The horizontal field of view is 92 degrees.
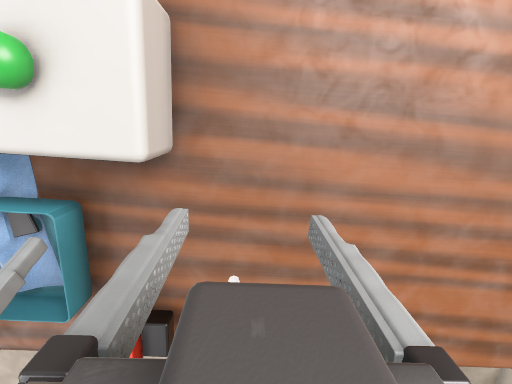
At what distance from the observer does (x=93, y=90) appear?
0.672 ft

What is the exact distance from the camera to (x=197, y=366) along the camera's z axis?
0.105ft

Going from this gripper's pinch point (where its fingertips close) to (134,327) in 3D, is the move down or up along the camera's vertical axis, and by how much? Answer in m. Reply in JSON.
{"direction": "down", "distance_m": 0.025}

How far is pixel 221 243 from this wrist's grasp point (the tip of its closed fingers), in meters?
0.190

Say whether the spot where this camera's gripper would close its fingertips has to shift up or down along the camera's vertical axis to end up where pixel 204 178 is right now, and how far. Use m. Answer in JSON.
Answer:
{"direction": "up", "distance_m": 0.038}

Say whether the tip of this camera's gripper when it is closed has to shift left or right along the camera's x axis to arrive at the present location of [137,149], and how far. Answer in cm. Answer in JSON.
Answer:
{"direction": "left", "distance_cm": 10.1}

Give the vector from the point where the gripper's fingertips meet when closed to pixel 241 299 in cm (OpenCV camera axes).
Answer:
(0.2, -0.2, -12.4)

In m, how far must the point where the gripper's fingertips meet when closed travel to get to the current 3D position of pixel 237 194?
0.161

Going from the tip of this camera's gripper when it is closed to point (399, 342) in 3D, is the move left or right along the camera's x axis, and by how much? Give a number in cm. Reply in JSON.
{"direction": "right", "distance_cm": 4.8}

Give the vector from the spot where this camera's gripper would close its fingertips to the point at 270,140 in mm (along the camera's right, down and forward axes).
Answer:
(22, -85, 140)

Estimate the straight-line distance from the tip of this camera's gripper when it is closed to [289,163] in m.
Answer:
0.166

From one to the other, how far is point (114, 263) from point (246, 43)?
0.335 meters

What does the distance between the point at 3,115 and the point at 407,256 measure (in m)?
0.482

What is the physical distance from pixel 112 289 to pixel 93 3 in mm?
217

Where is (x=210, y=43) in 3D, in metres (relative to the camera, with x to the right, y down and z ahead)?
(-0.051, -0.166, 0.277)

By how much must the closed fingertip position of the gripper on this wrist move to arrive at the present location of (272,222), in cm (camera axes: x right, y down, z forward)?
(2.7, 2.1, 17.0)

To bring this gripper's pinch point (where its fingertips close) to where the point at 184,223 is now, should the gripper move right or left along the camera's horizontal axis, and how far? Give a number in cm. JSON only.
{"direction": "left", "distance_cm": 4.0}

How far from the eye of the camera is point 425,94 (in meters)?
0.297

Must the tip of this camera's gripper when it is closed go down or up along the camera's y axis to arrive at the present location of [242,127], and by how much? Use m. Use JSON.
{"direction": "up", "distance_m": 0.100}

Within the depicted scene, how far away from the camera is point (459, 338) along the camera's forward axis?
0.400m
